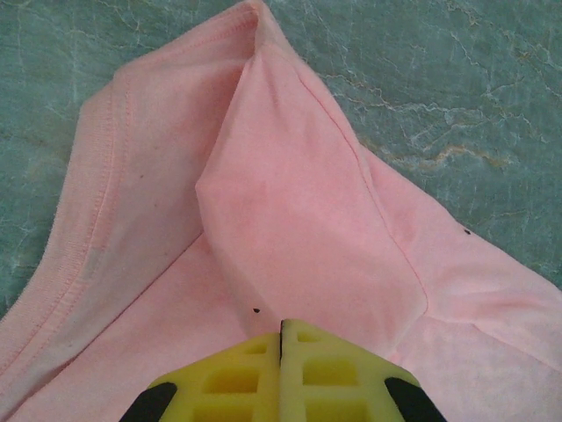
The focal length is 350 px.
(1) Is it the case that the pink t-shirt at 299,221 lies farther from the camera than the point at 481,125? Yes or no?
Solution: no
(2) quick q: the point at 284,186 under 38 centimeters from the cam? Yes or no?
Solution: yes
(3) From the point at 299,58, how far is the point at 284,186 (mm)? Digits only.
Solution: 68
